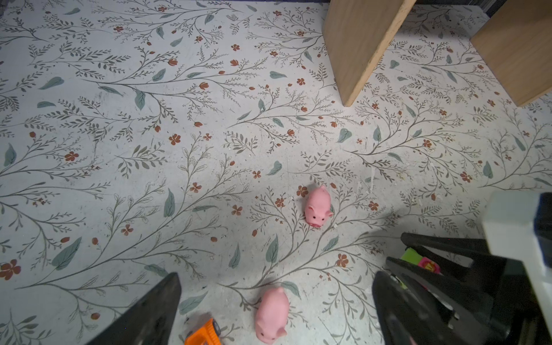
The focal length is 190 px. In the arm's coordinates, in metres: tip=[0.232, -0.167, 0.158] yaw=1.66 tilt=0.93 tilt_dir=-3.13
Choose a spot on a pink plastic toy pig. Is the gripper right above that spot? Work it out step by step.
Pink plastic toy pig: at (272, 315)
Where the gripper would land: (260, 279)
Gap right in the picture ≈ 0.011 m
Gap up in the picture ≈ -0.029 m
Picture right, in the arm's axes = (cos(yaw), sin(yaw)) = (cos(1.66), sin(1.66)) = (-0.089, 0.996)
Picture up, in the arm's axes = (-sin(yaw), cos(yaw)) = (-0.996, -0.089)
Move = gap right × picture right + gap up × picture up = 0.011 × (-0.089, 0.996) + (-0.029) × (-0.996, -0.089) = (0.028, 0.014) m
New position = tip + move = (0.232, -0.167) + (0.028, 0.014) = (0.260, -0.153) m
Length of the move = √(0.028² + 0.014²) = 0.031 m
Lined up (within 0.02 m)? 0.031 ≥ 0.02, so no
